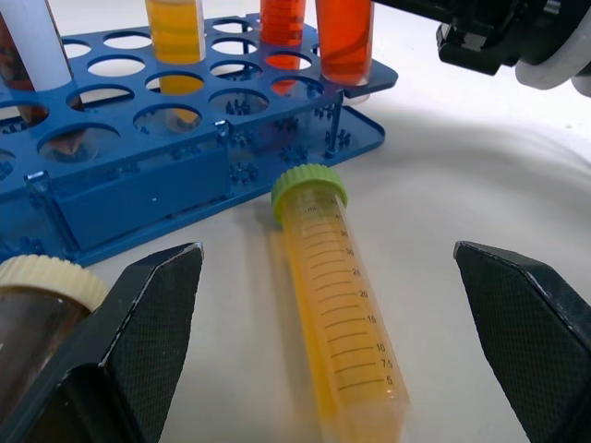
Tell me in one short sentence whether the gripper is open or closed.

The gripper is open.

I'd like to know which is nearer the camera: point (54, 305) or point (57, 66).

point (54, 305)

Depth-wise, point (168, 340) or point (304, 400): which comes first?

point (168, 340)

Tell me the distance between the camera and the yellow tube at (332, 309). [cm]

12.6

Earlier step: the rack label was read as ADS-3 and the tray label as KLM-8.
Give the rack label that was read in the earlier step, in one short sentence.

The rack label was read as ADS-3.

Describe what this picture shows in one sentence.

A gripper's two dark fingers are positioned on either side of a green-capped tube of yellow-orange liquid lying on a white surface, next to a blue rack holding other tubes.

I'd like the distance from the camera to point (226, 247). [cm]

17.4

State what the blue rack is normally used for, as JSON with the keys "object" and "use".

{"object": "blue rack", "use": "holding tubes upright"}

